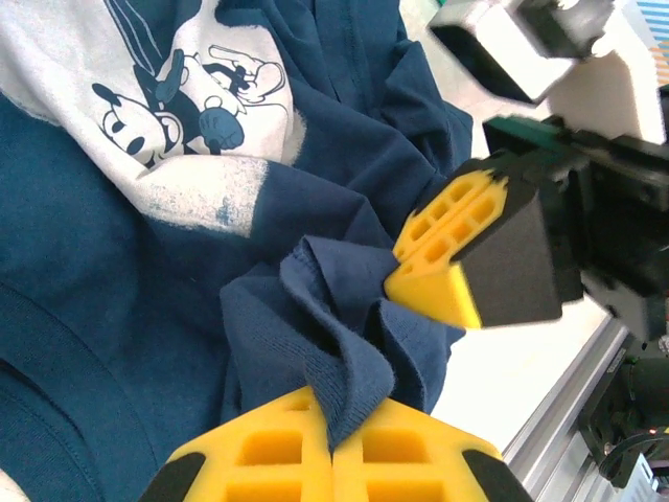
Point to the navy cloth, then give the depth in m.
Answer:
(350, 355), 0.081 m

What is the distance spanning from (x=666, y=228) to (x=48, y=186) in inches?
9.26

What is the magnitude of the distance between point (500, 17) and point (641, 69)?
0.05 m

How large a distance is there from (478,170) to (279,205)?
95 mm

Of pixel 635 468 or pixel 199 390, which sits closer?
pixel 199 390

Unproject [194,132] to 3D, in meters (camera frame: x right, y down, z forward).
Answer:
(-0.070, -0.063, 0.213)

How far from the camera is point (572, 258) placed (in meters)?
0.16

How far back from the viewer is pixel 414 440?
0.231 ft

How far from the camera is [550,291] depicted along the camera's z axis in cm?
15.6

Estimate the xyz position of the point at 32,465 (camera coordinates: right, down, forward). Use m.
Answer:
(-0.116, 0.084, 0.160)

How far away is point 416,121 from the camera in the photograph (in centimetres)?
27.3

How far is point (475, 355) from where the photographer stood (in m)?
0.31

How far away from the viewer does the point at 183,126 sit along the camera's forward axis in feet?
0.71

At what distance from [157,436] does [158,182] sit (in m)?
0.11

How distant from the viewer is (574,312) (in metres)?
0.40

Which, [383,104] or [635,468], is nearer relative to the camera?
[383,104]

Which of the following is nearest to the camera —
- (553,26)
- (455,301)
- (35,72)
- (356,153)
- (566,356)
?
(553,26)

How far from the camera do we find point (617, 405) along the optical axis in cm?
38.1
